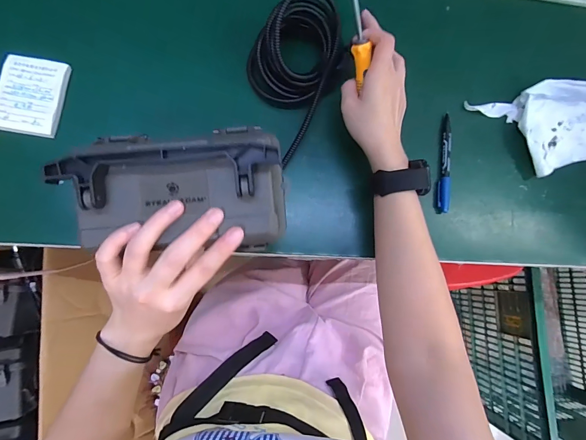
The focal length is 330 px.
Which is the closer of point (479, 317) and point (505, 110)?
point (505, 110)

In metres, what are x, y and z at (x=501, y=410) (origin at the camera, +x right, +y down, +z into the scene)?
(0.539, 0.492, 0.836)

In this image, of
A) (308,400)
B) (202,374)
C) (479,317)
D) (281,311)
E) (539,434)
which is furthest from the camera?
(479,317)

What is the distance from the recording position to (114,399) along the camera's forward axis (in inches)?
12.45

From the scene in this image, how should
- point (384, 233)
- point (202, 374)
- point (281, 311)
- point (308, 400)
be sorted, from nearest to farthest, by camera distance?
point (384, 233) → point (308, 400) → point (202, 374) → point (281, 311)

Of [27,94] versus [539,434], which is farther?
[539,434]

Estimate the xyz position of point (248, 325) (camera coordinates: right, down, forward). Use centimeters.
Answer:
(-6.6, 15.9, 49.7)

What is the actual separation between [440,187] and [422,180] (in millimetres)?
94

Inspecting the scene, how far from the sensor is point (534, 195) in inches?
17.07

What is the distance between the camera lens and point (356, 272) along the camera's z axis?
0.548 metres

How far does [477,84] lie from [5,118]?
1.923 feet

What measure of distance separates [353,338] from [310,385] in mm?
109

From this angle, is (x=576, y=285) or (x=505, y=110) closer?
(x=505, y=110)

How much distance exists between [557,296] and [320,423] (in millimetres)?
1063

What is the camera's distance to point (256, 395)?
405mm

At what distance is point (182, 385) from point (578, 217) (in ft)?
1.905

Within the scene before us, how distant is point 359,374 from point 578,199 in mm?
386

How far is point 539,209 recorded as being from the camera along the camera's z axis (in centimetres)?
43.2

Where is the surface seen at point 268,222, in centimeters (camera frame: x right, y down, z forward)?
(-2.0, 0.2, 27.8)

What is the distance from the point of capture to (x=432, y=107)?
449 millimetres

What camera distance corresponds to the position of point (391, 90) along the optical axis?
357mm

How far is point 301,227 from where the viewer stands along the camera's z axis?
0.400 m

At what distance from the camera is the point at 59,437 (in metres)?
0.312
